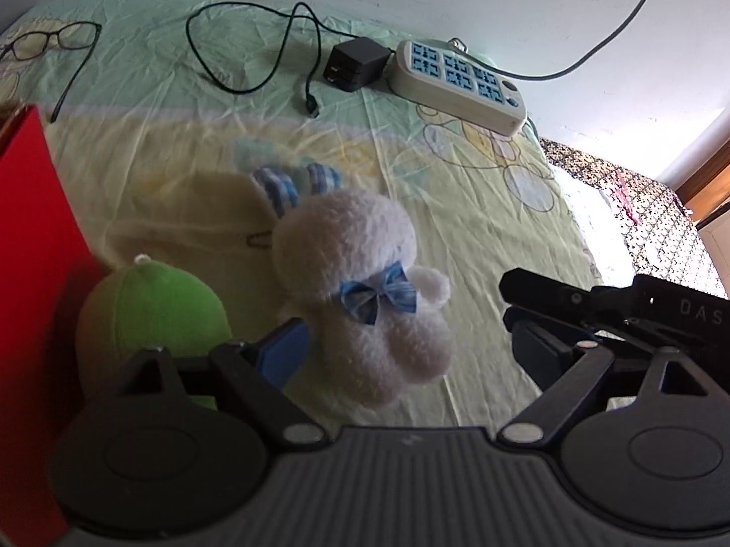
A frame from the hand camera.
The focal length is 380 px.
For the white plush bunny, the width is 8 centimeters.
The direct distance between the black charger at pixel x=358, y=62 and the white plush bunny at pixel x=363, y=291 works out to 25 centimeters.
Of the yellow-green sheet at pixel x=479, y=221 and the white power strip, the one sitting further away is the white power strip.
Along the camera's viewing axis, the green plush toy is 11 centimeters out.
